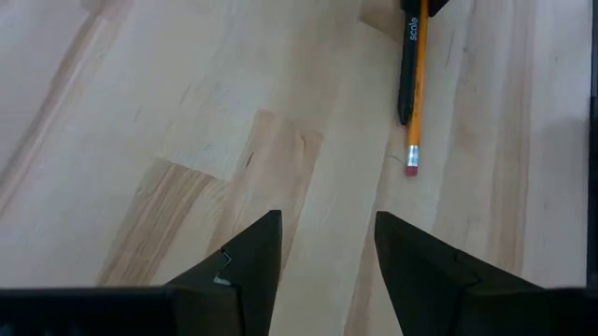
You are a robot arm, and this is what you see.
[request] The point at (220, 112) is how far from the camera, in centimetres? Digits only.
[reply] 18.2
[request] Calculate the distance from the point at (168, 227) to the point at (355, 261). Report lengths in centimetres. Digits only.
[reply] 11.2
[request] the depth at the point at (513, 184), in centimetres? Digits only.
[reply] 24.2
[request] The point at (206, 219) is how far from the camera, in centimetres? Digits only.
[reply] 16.7
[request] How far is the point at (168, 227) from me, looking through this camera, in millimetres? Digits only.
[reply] 161
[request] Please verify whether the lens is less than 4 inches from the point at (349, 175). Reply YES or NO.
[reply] NO
